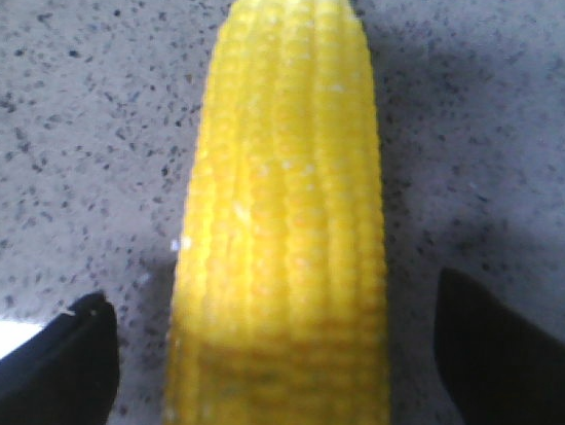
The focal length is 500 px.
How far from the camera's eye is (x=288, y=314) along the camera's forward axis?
0.102 meters

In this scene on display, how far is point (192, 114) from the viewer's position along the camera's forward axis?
0.147 m

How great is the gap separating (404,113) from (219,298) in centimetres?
8.2

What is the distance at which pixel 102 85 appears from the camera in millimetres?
146

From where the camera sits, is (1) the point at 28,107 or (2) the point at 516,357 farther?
(1) the point at 28,107

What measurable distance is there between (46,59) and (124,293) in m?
0.072

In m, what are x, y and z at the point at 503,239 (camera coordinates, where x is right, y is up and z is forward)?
(0.064, -0.008, 0.151)

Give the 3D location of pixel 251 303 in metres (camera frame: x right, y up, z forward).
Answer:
(-0.006, -0.018, 0.102)

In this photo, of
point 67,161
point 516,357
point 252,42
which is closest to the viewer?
point 516,357

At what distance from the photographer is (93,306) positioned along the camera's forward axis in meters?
0.105

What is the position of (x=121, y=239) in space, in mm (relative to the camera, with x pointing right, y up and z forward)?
(-46, -8, 144)

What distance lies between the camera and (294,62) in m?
0.112

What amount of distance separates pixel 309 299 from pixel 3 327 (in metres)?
0.092

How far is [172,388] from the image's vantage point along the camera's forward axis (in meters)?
0.110

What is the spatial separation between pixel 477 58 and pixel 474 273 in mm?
64

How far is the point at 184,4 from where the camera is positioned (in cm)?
14.9

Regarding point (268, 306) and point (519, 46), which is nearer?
point (268, 306)

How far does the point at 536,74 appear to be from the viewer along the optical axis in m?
0.154

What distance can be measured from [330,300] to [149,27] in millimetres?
98

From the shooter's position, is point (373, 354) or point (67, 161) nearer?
point (373, 354)

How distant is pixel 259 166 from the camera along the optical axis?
10.6cm

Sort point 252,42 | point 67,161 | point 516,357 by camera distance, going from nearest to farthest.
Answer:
point 516,357, point 252,42, point 67,161

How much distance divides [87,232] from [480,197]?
11.4cm
